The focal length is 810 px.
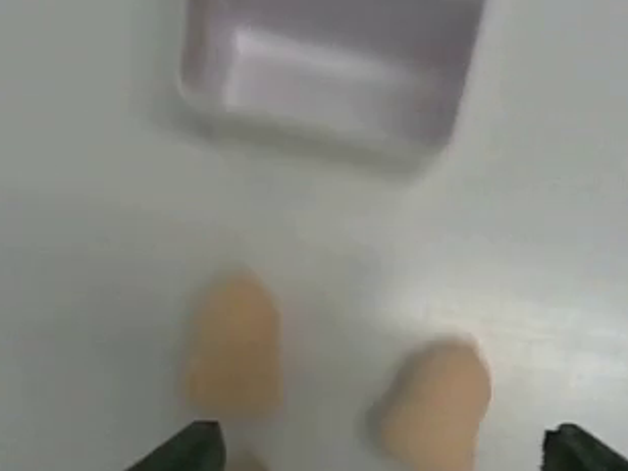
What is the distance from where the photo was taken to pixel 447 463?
0.299m

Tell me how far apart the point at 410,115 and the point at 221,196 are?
0.085 meters

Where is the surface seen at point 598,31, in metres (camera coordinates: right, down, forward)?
(0.121, -0.087, 0.340)

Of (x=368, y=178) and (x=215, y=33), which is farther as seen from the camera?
(x=368, y=178)

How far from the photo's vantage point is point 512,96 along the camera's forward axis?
0.339 metres

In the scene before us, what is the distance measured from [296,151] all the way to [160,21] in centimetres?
7.8

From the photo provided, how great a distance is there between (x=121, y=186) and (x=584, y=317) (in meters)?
0.200

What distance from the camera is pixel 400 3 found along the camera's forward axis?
0.269m

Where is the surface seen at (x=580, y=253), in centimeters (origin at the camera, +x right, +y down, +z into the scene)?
(11.3, 0.8, 33.1)

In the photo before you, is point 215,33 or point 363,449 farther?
point 363,449

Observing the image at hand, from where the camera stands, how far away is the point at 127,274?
1.110 feet

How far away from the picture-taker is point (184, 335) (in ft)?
1.099

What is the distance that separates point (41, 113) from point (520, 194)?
20.0cm

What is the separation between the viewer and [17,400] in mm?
335

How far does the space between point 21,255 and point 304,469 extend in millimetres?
145

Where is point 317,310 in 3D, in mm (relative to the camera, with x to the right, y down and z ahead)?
(2, 32, 334)

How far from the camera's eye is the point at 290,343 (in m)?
0.333

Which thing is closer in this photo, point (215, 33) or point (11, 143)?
point (215, 33)

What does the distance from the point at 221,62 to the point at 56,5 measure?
0.079 meters

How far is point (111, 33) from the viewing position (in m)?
0.348

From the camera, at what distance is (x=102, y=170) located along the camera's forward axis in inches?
13.50
